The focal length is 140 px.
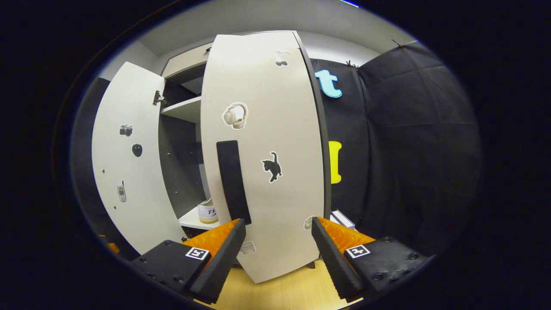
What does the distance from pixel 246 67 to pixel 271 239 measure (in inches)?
18.99

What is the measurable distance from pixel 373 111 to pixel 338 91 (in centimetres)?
31.0

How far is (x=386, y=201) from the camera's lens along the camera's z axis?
26.43 inches

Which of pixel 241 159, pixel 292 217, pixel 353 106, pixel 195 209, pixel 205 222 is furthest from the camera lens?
pixel 353 106

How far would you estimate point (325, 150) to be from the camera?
1.029ft

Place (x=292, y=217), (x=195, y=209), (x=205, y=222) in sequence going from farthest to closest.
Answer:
(x=195, y=209) → (x=205, y=222) → (x=292, y=217)

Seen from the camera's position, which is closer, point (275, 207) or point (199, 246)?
point (199, 246)

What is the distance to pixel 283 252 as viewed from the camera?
307mm

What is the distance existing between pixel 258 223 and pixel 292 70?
0.435 meters

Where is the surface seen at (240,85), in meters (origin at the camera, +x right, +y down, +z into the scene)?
(-0.078, -0.180, 0.251)

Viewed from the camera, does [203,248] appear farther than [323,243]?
No

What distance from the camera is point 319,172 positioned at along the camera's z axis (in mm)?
311

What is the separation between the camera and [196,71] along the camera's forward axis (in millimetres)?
336

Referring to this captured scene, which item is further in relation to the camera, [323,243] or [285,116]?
[285,116]

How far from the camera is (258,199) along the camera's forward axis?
10.98 inches

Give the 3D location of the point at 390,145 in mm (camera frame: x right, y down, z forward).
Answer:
(735, -94, 648)

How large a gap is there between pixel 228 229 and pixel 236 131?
205 mm

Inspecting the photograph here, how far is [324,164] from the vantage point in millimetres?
315

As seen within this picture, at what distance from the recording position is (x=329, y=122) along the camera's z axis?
791 millimetres

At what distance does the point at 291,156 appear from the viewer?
11.49 inches

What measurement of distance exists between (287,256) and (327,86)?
104.7 cm

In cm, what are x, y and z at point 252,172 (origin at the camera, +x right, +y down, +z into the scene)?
(-4.8, 3.2, 27.2)

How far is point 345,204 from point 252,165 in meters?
0.872
